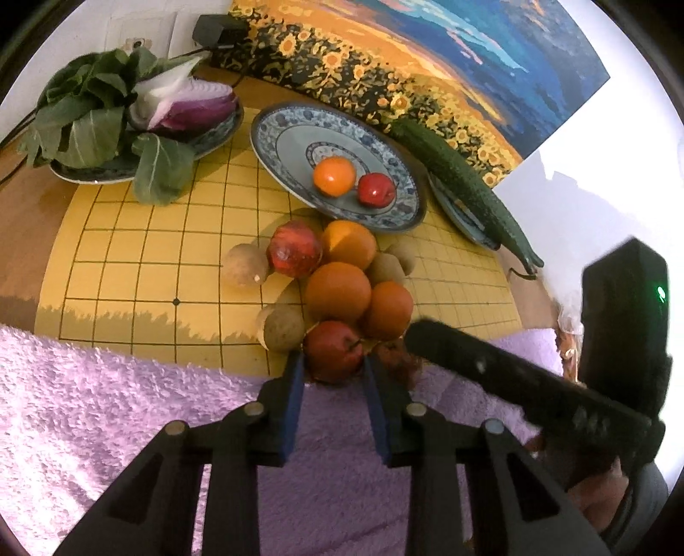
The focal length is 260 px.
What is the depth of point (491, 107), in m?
0.251
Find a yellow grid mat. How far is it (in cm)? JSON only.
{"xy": [150, 257], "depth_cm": 12.1}
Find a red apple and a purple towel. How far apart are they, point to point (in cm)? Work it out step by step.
Red apple: at (334, 349), depth ≈ 11.6 cm
Purple towel: at (128, 406), depth ≈ 8.1 cm
Difference across the image ≈ 9.4 cm
Depth difference = 11.6 − 8.1 = 3.5 cm
Total distance = √(difference across the image² + depth difference²) = √(9.4² + 3.5²) = 10.0 cm
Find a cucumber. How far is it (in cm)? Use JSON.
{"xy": [462, 180], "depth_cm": 26.5}
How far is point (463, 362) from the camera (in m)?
0.102
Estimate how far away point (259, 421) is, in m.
0.074
